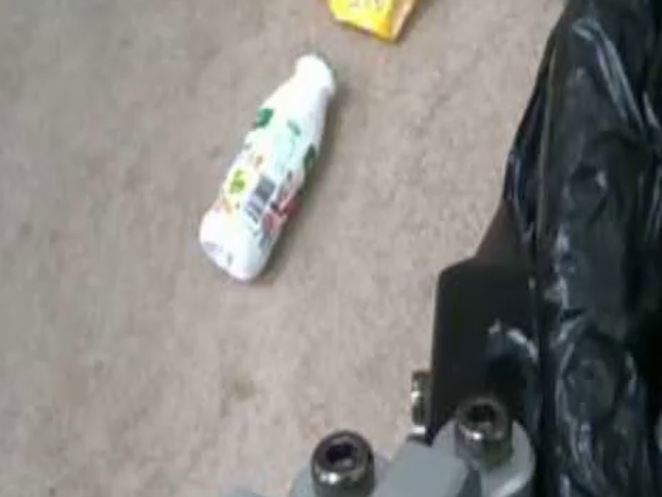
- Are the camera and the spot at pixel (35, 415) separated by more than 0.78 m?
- no
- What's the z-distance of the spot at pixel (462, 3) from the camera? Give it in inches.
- The spot at pixel (462, 3) sits 21.9 in from the camera.
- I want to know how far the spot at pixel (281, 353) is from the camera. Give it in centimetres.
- The estimated depth of the spot at pixel (281, 353) from the camera is 48.6 cm.
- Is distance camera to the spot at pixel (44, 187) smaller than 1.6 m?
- yes
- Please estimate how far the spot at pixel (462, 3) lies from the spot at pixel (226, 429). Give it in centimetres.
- The spot at pixel (226, 429) lies at a distance from the spot at pixel (462, 3) of about 30.8 cm.
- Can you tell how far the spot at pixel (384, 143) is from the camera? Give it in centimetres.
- In camera coordinates, the spot at pixel (384, 143) has a depth of 52.4 cm.
